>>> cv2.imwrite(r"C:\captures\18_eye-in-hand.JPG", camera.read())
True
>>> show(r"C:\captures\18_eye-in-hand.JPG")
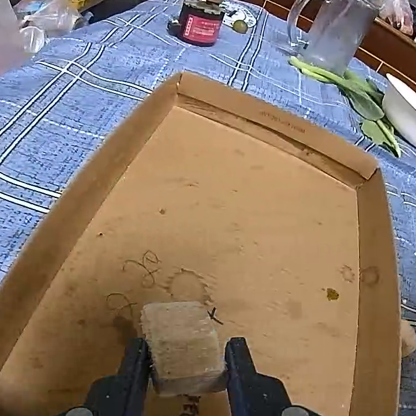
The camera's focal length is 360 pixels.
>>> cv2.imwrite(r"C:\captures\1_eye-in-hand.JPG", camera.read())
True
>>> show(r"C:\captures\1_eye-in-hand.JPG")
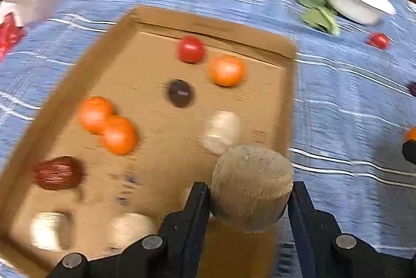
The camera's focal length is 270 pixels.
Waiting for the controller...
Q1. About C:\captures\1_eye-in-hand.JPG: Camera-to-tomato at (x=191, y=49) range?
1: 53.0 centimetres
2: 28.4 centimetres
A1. 2

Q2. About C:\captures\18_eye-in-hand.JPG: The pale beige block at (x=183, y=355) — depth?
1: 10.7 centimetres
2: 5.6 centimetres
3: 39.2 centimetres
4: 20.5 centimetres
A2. 1

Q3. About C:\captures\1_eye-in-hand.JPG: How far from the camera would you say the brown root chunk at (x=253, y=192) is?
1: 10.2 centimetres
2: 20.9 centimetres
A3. 1

